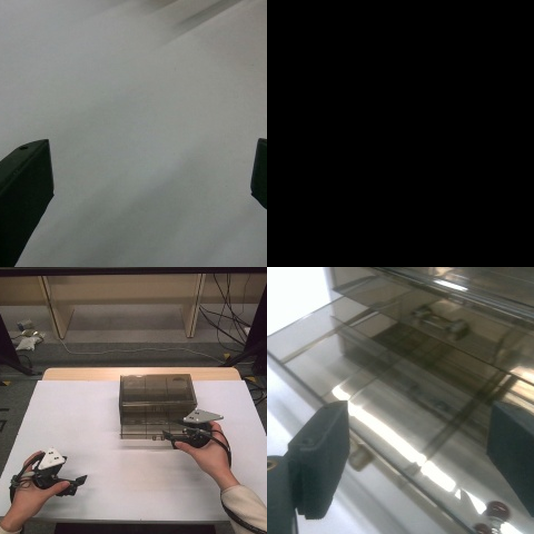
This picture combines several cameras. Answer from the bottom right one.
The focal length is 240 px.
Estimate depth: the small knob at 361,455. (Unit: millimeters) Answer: 128 millimeters
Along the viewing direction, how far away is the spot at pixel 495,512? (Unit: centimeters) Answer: 16 centimeters
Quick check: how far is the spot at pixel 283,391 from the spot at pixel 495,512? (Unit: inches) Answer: 8 inches
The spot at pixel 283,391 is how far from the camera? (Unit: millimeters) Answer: 228 millimeters
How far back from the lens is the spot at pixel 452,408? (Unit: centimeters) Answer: 21 centimeters
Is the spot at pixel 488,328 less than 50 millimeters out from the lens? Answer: no
